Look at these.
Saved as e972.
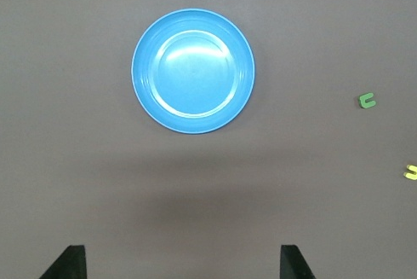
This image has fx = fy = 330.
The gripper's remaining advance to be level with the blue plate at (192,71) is 39.5 cm.
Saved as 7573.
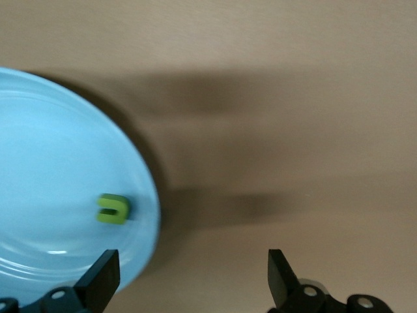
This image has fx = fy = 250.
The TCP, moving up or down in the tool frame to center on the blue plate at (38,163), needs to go 5.6 cm up.
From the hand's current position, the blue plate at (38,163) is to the left.
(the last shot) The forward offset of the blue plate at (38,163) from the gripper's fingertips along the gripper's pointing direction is 3.2 cm.
